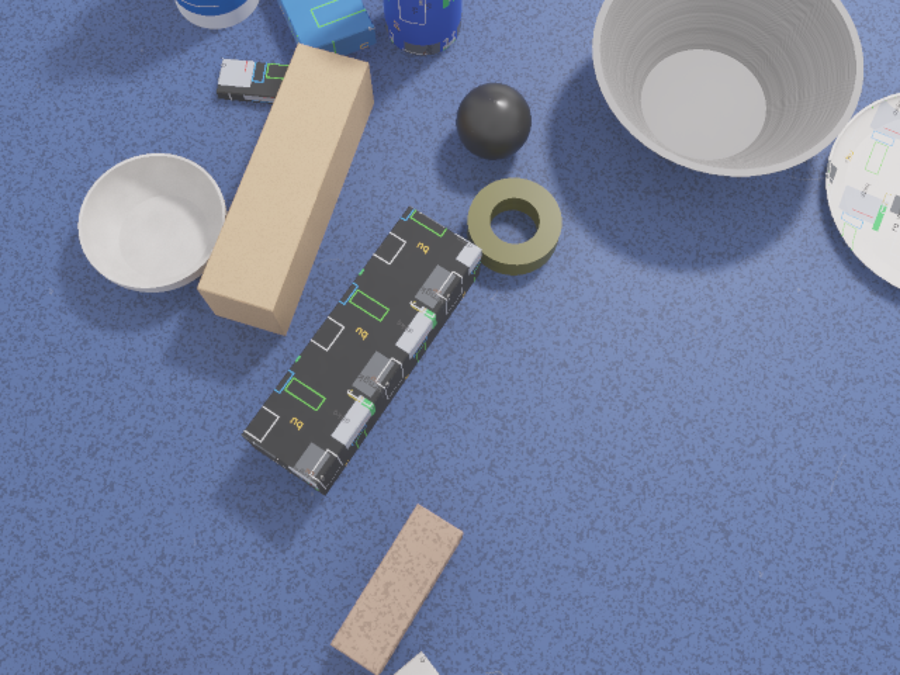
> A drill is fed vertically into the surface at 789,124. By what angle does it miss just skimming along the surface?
about 33°
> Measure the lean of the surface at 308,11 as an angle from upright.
about 90°
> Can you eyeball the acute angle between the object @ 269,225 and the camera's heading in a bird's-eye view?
about 17°
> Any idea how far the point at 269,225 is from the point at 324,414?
about 5 inches
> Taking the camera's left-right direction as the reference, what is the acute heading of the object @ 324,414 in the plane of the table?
about 57°
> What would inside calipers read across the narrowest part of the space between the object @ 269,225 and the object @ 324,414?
about 1 inch
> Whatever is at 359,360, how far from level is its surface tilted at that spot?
about 0°
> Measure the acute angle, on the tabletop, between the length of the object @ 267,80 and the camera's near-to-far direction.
about 85°
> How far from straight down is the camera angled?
about 17°
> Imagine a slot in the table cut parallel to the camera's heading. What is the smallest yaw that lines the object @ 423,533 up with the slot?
about 31°
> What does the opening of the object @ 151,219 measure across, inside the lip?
about 3 inches
